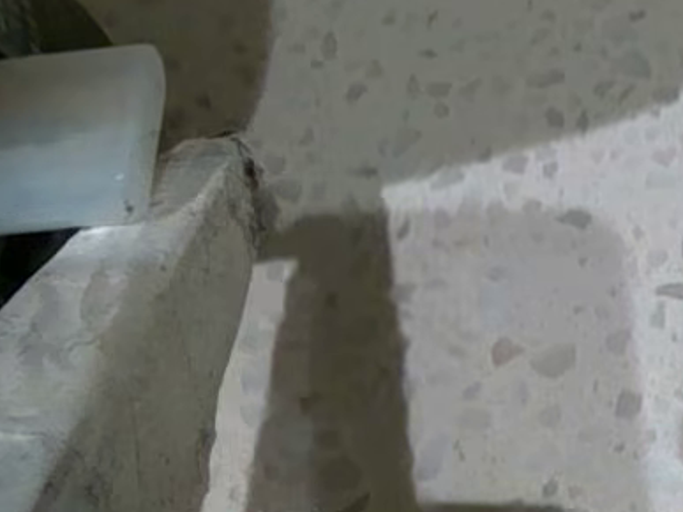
[request] Find the depth of the point at (x=623, y=202).
[reply] 13.3 cm
[request] Find the depth of the point at (x=173, y=399).
[reply] 10.2 cm
[request] Find the depth of the point at (x=143, y=288).
[reply] 9.9 cm
